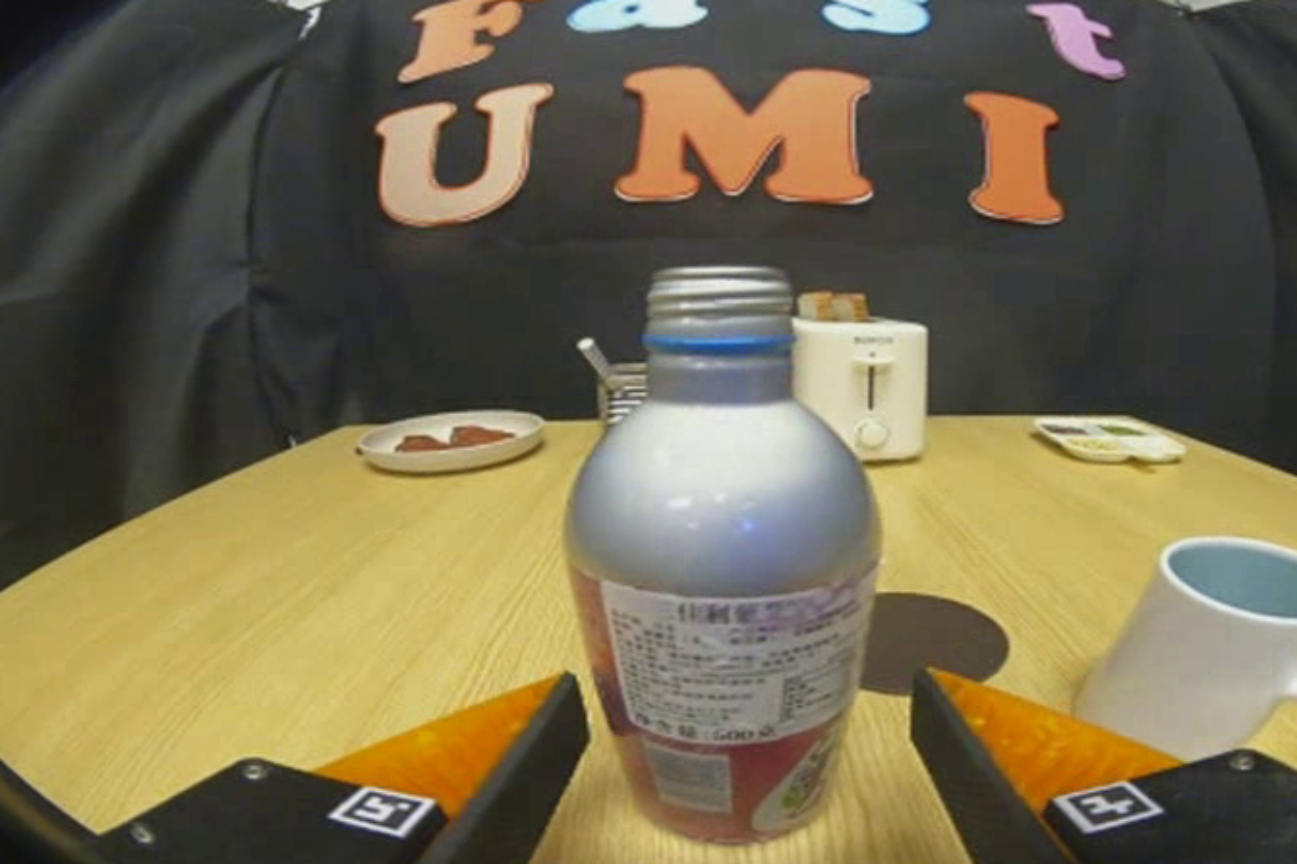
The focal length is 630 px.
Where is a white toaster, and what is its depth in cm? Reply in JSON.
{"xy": [857, 358], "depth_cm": 51.5}
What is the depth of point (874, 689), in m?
0.21
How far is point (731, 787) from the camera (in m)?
0.13
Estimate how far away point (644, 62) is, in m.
0.61
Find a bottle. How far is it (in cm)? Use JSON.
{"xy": [720, 532], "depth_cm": 10.7}
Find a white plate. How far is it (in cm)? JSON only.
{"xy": [453, 459], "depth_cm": 50.3}
